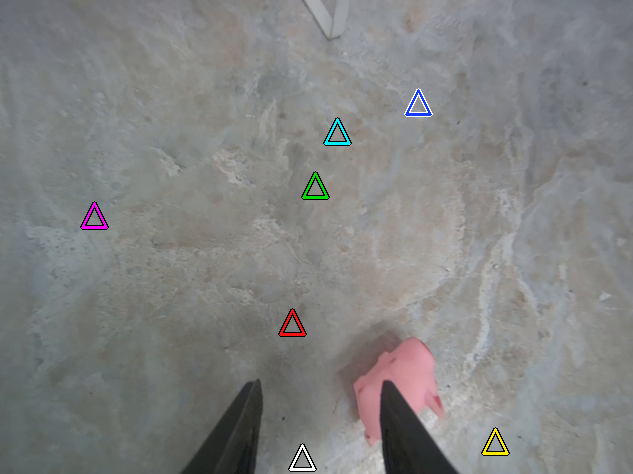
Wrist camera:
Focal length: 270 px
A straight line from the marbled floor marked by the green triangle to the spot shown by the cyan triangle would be 4.3cm long.
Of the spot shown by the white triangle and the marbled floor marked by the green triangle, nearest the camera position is the spot shown by the white triangle.
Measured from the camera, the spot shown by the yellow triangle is 14.4cm away.
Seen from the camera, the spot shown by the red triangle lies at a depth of 15.1cm.
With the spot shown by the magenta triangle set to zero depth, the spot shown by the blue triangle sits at 4.3cm.
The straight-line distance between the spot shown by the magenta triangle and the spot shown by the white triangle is 17.2cm.
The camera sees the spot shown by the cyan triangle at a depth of 18.8cm.
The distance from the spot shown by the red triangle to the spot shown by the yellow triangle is 12.8cm.
